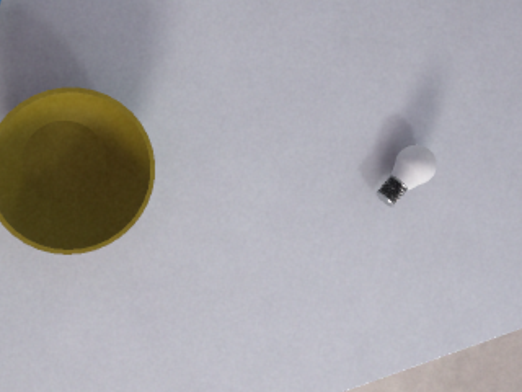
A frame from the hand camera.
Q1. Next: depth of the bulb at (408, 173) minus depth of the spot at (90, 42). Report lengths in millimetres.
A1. 87

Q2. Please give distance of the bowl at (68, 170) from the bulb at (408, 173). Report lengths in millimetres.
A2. 244

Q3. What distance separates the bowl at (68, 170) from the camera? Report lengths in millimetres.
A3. 427

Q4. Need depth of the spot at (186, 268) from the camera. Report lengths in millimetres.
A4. 479

